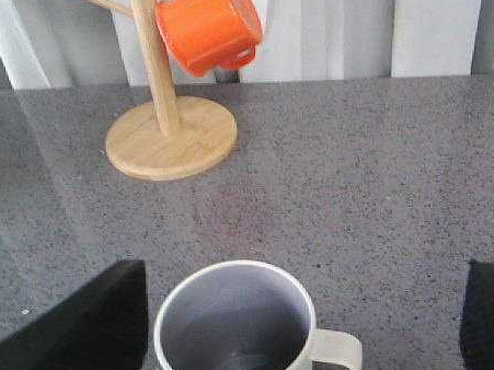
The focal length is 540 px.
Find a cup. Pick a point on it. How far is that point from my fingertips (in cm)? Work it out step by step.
Where the fingertips would meet: at (319, 318), depth ≈ 11.7 cm
Cup: at (239, 340), depth ≈ 35.9 cm
Forward = object depth - fingertip depth = 35.9 - 11.7 = 24.2 cm
Right of the fingertips ≈ -4.7 cm
Down from the fingertips ≈ 8.1 cm
Straight-line distance = sqrt(forward^2 + right^2 + down^2) = sqrt(24.2^2 + (-4.7)^2 + 8.1^2) = 25.9 cm
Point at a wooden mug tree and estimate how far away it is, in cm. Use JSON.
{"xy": [171, 138], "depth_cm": 54.7}
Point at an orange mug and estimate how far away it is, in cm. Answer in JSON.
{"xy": [210, 29], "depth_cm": 45.5}
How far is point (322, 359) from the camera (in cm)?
27.9
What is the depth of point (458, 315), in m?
0.40
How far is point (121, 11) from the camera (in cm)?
47.4
